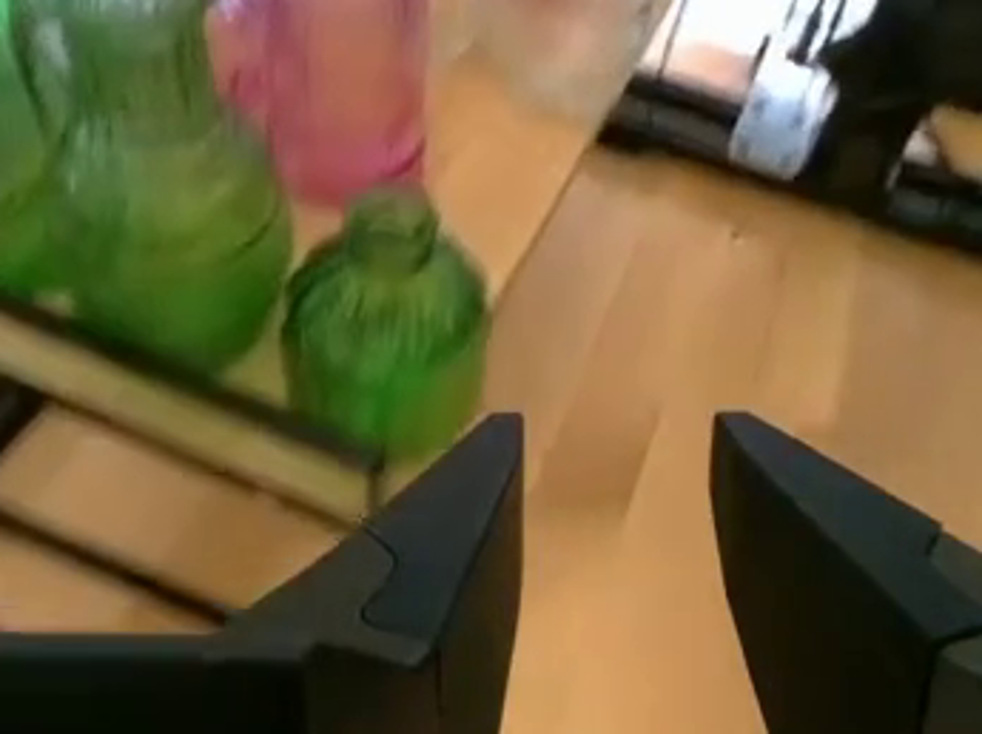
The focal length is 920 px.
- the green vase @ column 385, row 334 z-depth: 263 mm
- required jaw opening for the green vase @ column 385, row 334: 60 mm
